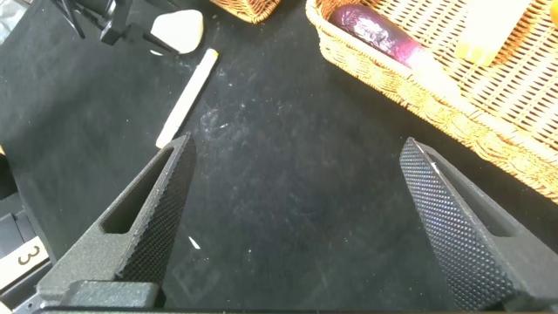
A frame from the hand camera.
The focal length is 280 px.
### What's the range from the camera to the surface at x=226, y=255 (mm)? Digits only.
324

### what is distance of the surface at x=246, y=187 to the camera
In mm, please. Digits only.
336

### Depth to the surface at x=148, y=35, please. In mm, please. Digits only.
384

### Not the pixel distance, the real one: how far is the surface at x=396, y=155 from the surface at x=266, y=234 (mm)? Digits only.
160

### What depth does the camera see the surface at x=266, y=234 at (mm)? Digits only.
313

### ok so the surface at x=209, y=268 and the surface at x=546, y=185, which one is further away from the camera in this shot
surface at x=209, y=268

### Based on this photo, what's the distance between the surface at x=246, y=187 and the surface at x=546, y=185 (mm)? Digits only.
276

